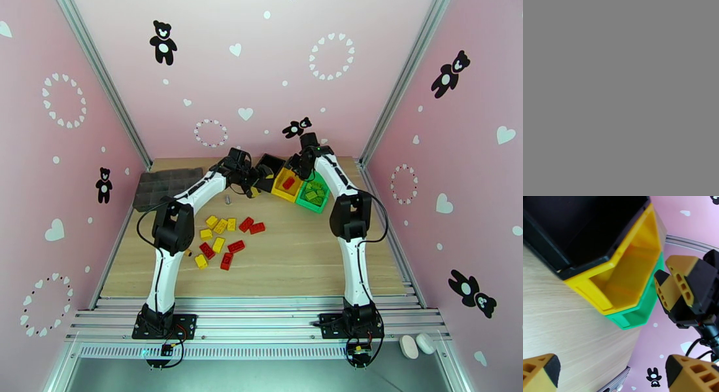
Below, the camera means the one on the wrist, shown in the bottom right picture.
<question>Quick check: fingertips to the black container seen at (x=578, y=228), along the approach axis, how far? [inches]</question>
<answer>About 5.8 in.</answer>
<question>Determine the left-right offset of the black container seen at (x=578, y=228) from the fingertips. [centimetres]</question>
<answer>Left: 5.0 cm.</answer>
